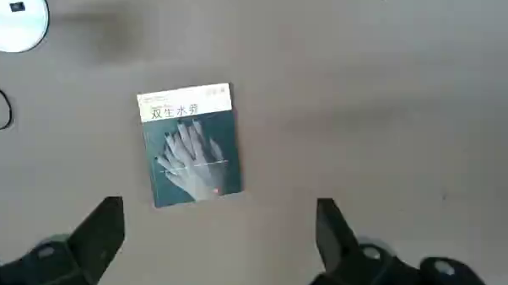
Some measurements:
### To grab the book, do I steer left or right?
left

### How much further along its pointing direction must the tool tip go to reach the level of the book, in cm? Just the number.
43.3

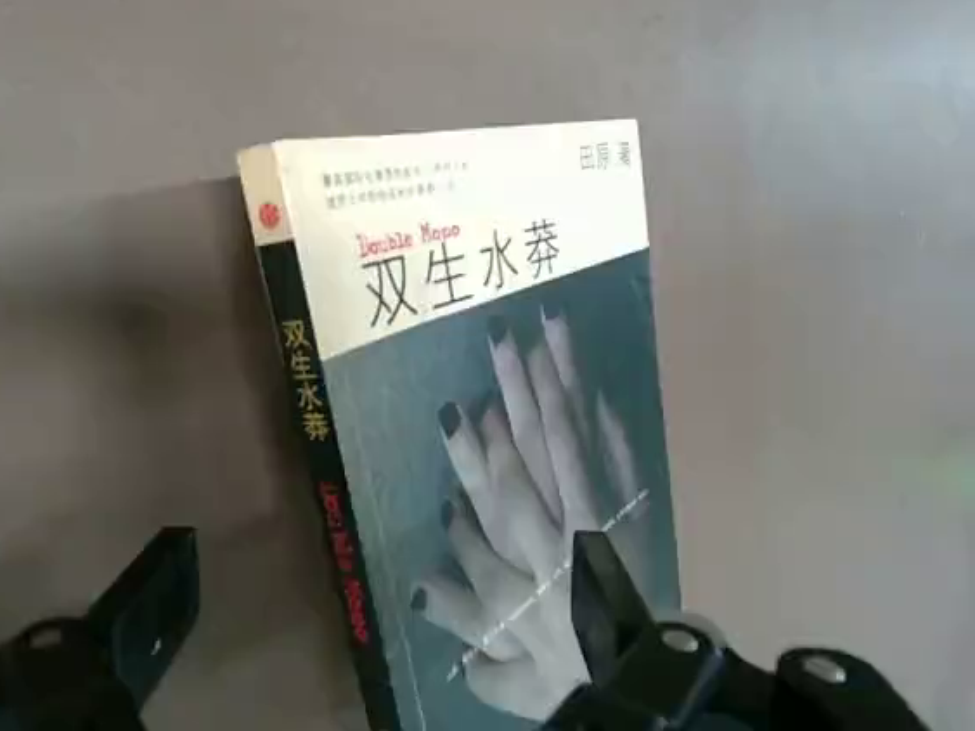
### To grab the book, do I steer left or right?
right

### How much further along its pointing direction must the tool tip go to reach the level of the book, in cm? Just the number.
4.0

